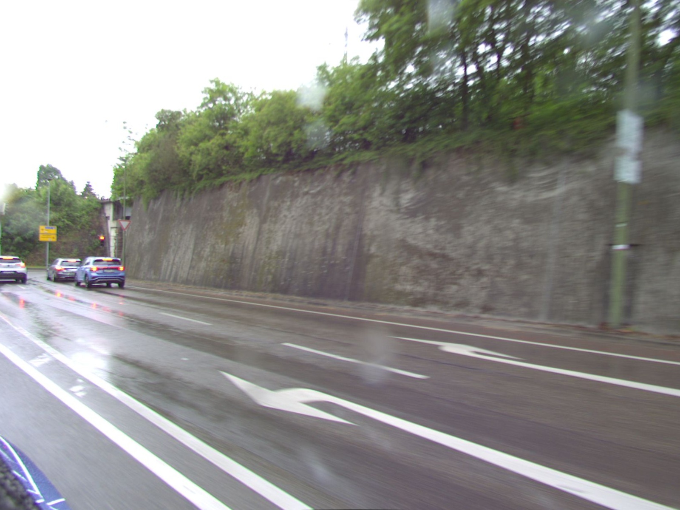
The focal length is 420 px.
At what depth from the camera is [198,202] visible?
22.8 meters

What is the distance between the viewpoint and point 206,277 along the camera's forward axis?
20208mm

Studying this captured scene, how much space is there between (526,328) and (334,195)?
8.05 metres

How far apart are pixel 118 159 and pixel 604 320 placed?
3384 centimetres

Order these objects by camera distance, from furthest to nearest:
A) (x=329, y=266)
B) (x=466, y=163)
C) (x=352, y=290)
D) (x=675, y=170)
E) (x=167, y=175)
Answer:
(x=167, y=175), (x=329, y=266), (x=352, y=290), (x=466, y=163), (x=675, y=170)

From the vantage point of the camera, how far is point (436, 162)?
11537mm

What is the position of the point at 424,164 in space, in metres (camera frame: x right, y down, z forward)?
(2.37, -2.46, 11.77)

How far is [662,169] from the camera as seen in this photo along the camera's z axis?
7.53 m

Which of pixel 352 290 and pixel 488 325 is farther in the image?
pixel 352 290

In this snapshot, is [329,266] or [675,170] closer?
[675,170]

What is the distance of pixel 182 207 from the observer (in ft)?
79.6

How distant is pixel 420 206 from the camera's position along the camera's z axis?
11.5m

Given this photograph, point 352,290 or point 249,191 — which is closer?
point 352,290

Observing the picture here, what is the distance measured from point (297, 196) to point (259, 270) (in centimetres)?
326

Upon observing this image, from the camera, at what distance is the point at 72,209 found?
56.7 meters

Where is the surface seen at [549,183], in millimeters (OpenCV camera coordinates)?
(4576, -1523, 9079)

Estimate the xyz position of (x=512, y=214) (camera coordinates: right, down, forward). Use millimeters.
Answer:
(3932, -885, 9494)

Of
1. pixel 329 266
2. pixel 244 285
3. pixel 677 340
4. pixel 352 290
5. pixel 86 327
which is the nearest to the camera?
pixel 677 340

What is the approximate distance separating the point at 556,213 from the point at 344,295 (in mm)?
6469

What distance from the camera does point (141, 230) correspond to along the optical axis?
93.7ft

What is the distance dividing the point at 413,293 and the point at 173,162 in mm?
17768

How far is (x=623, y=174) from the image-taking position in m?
7.09

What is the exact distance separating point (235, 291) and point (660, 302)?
48.2 ft
